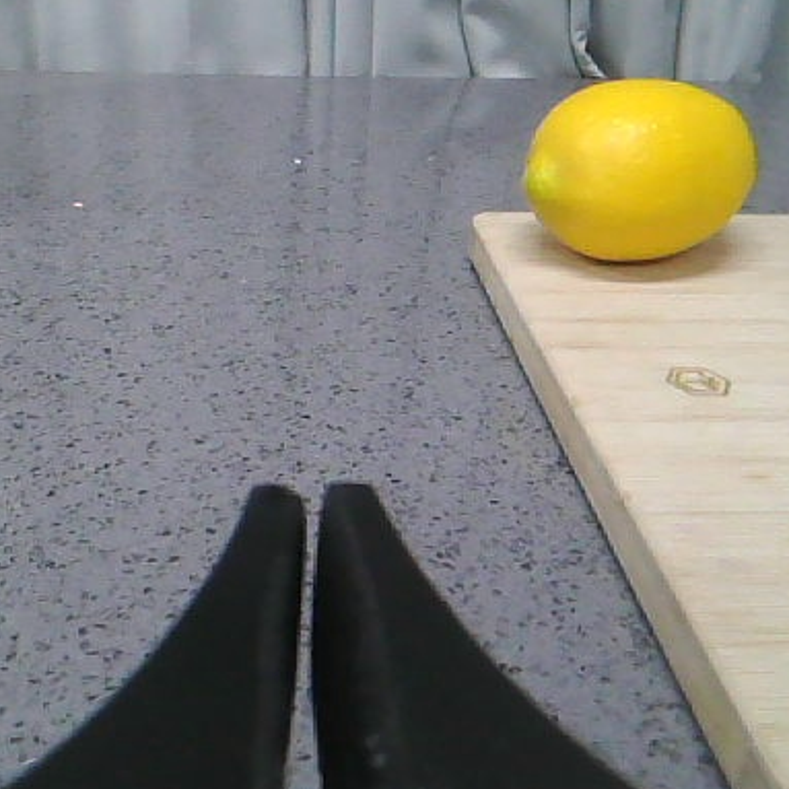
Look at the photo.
The real-world width of the lemon is close to 7.8 cm.
